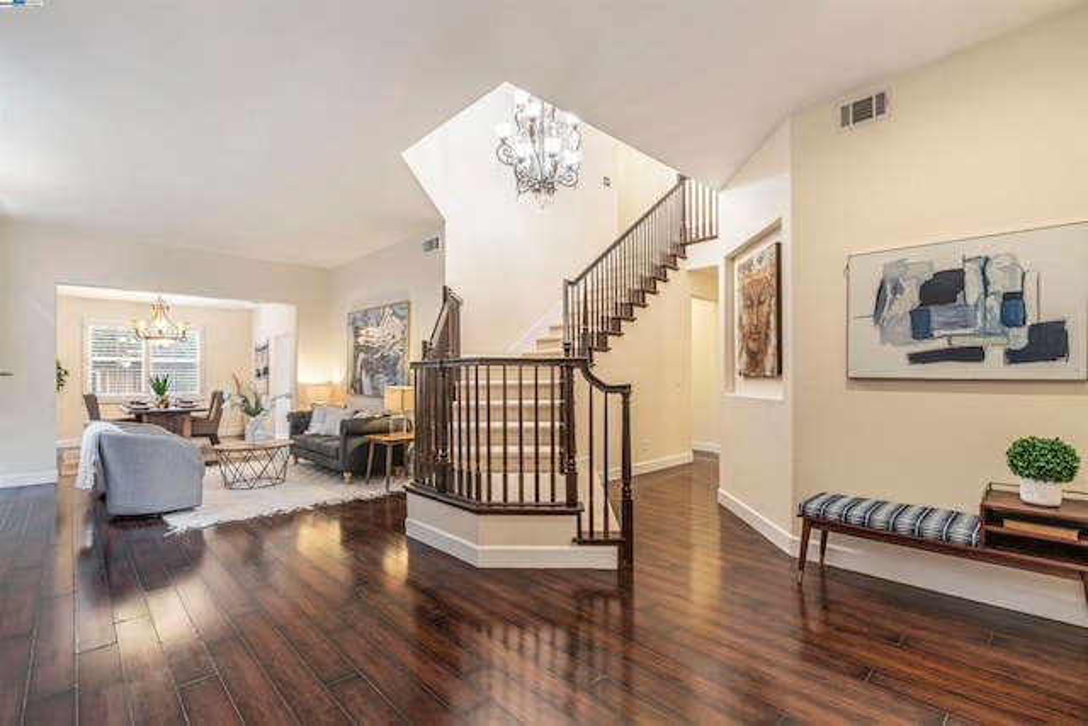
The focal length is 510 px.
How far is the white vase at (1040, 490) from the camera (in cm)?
244.9
